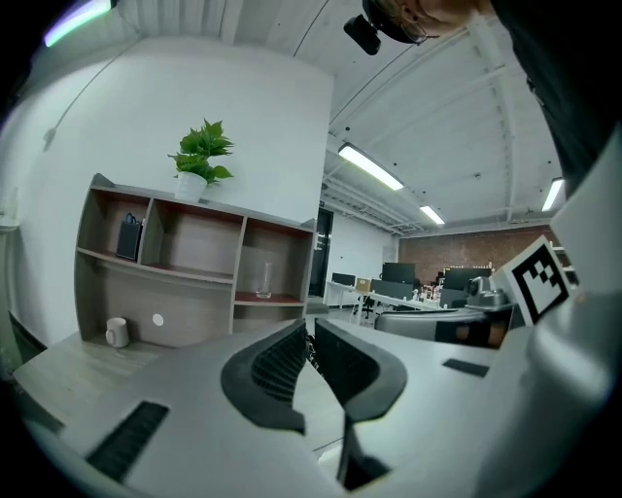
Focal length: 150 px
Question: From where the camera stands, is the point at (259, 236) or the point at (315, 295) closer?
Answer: point at (259, 236)

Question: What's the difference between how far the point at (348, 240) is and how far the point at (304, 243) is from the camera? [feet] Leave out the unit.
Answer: 11.5

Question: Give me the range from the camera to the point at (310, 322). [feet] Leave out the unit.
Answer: 9.0

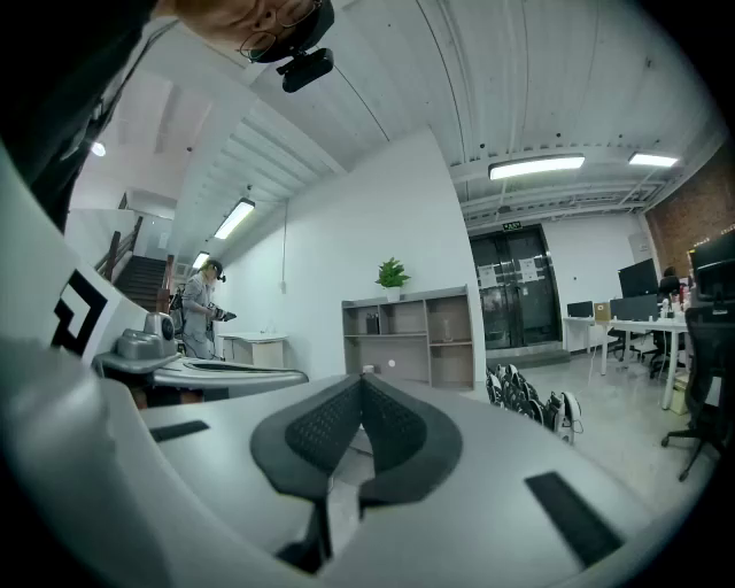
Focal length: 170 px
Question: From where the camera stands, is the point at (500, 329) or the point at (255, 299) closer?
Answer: point at (255, 299)

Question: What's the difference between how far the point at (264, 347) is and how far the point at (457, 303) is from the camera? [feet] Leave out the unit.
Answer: 1.3

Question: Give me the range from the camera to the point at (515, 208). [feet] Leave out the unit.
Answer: 8.2

